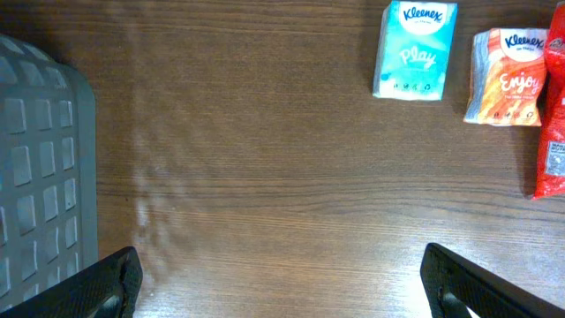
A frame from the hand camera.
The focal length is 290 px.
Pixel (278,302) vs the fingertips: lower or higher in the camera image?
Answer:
lower
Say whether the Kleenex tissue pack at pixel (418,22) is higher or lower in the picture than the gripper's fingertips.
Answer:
higher
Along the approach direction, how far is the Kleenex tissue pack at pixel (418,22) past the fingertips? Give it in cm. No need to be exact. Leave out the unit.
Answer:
18
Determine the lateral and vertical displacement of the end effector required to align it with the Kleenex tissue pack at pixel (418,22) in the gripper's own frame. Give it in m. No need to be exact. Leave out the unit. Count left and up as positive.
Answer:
-0.11, 0.07
